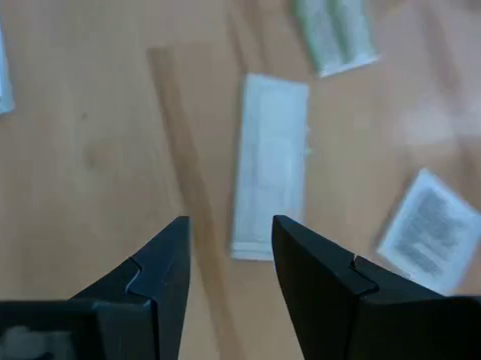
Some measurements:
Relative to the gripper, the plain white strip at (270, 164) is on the right.
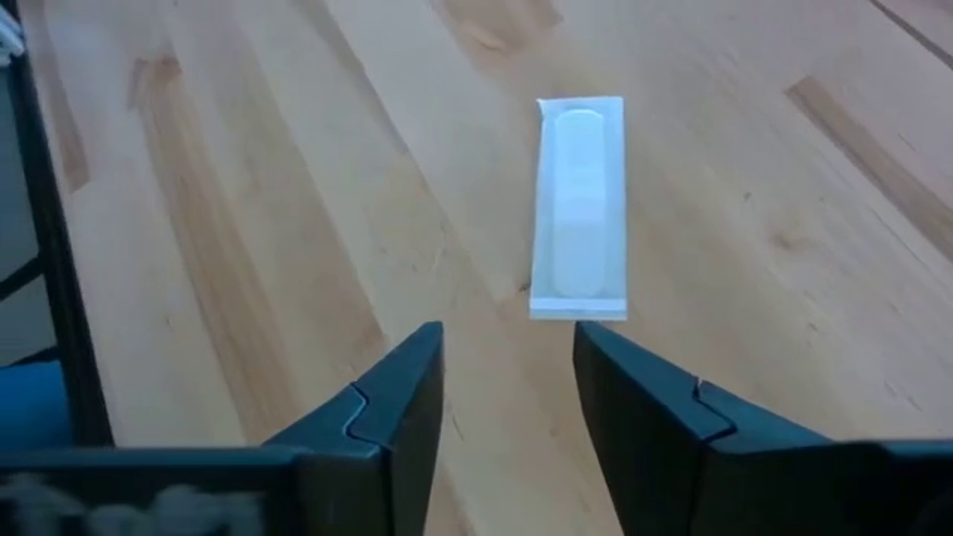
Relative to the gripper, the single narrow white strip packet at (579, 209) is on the right.
